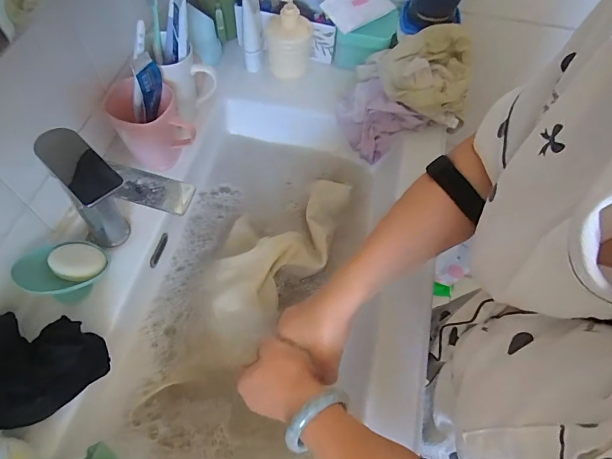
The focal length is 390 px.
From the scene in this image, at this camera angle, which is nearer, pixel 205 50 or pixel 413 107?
pixel 413 107

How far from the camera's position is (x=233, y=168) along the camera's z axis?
67.4 cm

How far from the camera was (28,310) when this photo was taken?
447mm

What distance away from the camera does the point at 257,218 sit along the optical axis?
64.6cm

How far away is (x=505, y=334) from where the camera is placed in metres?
0.30

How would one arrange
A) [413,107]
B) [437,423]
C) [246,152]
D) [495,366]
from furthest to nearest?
[246,152] → [413,107] → [437,423] → [495,366]

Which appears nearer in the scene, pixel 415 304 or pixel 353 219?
pixel 415 304

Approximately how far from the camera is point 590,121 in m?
0.24

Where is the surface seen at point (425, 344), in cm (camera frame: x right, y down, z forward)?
(14.4, 13.9, 47.0)

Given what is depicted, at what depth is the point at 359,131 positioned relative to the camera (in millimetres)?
670

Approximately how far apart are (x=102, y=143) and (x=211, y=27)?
0.896ft

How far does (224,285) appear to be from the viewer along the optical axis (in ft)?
1.88

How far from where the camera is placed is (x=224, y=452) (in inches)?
18.34

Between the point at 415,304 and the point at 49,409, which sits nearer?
the point at 49,409

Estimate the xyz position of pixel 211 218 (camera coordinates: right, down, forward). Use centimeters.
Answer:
(-15.5, -1.7, 63.4)

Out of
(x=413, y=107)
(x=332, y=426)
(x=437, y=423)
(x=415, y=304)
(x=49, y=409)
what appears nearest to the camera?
(x=332, y=426)

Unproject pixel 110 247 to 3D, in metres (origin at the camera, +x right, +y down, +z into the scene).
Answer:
(-0.269, 0.026, 0.525)

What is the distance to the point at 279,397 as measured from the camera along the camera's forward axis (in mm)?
356

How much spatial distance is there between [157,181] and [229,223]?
0.724ft

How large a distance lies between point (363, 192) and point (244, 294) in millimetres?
276

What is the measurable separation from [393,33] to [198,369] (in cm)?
61.1

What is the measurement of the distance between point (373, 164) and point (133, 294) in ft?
1.46

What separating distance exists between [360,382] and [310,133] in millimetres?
430
